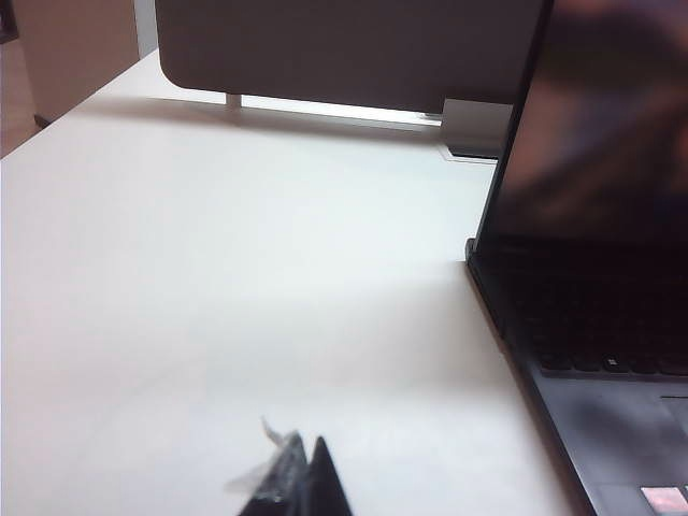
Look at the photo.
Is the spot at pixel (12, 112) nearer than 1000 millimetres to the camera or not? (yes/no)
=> No
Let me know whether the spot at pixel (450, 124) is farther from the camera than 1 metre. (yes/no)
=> No
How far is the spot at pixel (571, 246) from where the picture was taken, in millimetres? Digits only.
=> 411
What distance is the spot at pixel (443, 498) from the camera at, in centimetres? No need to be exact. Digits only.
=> 24
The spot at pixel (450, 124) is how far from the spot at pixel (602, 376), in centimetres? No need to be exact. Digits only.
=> 51
